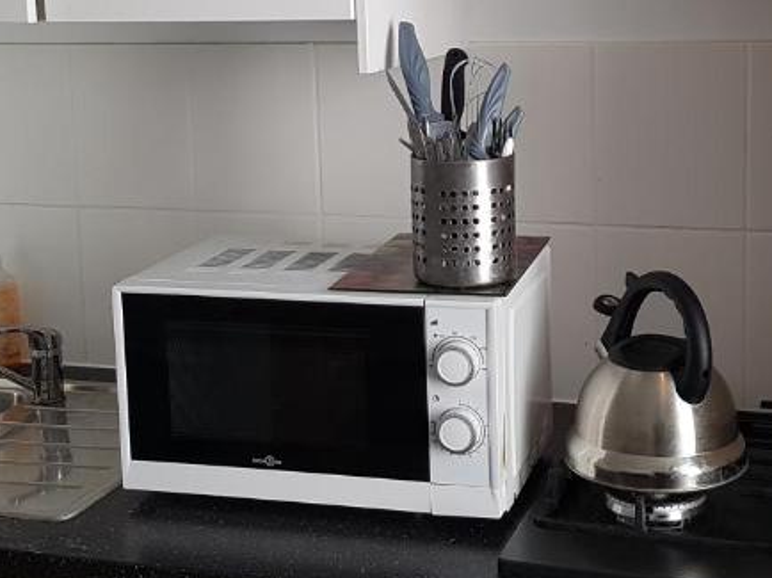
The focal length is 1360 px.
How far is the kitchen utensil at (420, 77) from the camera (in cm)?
154.3
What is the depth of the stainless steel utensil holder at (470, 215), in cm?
152.9
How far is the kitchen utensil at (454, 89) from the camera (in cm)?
157.8
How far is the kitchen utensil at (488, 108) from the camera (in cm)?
154.4
